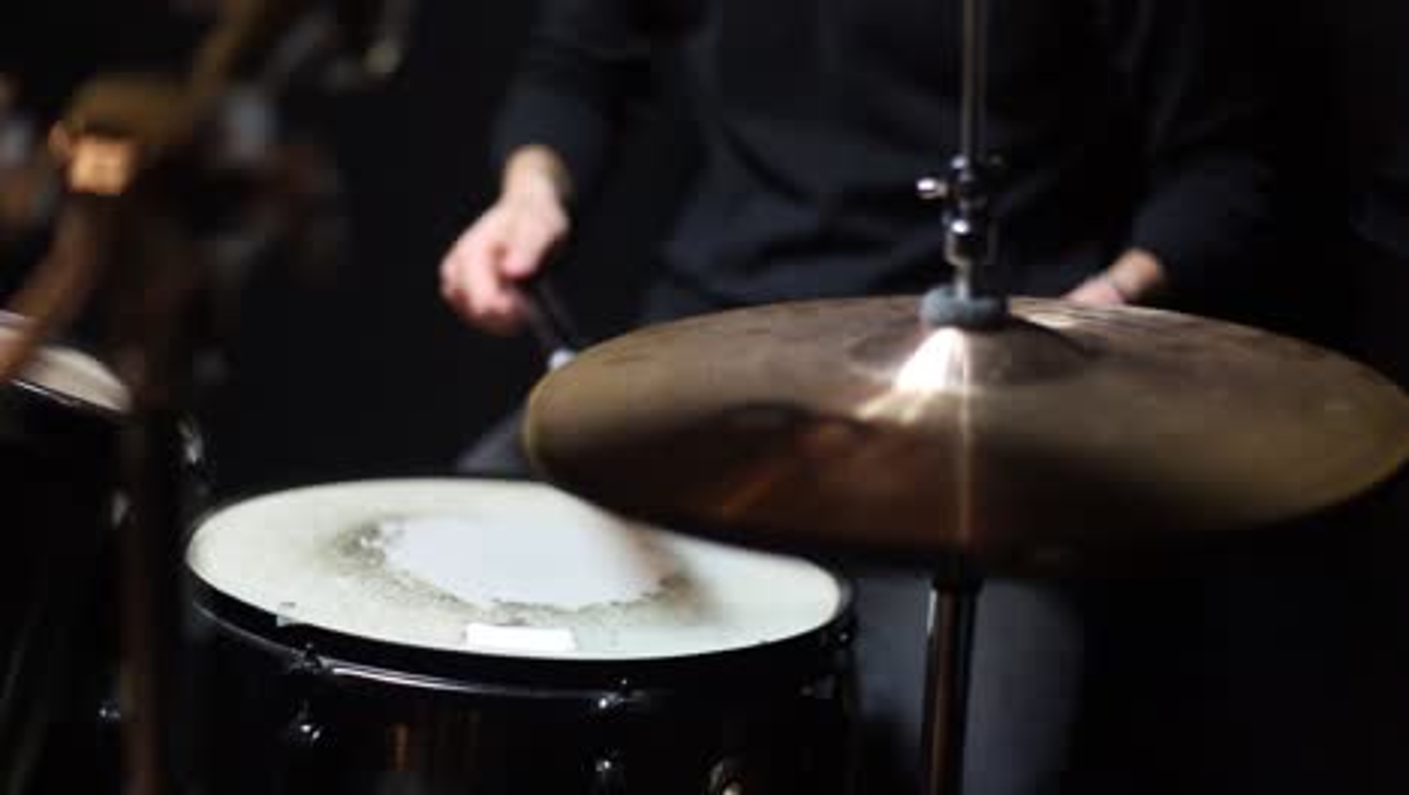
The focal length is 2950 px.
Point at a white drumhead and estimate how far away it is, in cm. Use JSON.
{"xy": [501, 570], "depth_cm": 168.2}
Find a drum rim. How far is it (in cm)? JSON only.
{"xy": [432, 648], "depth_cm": 153.5}
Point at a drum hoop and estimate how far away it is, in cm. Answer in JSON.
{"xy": [537, 673], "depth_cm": 153.2}
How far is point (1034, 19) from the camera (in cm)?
193.4
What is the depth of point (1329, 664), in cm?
202.7
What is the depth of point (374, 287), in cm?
240.2
